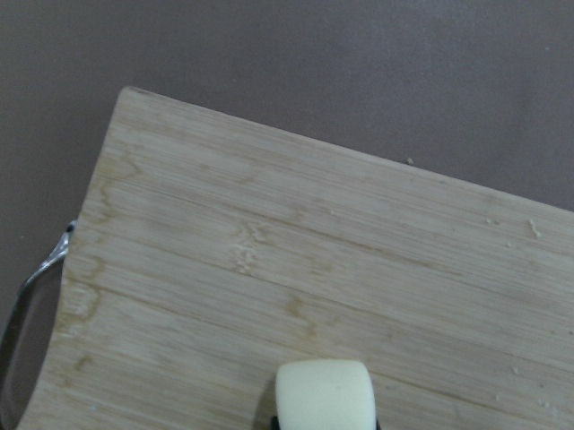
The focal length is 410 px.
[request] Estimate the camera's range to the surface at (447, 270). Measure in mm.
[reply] 171 millimeters
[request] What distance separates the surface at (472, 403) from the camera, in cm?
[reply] 16.6 centimeters
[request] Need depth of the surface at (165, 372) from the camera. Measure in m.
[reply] 0.167 meters
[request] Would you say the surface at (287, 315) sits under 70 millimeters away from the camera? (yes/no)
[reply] no
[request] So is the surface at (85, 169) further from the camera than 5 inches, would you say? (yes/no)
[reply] yes
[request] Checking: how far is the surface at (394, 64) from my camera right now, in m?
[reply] 0.200 meters
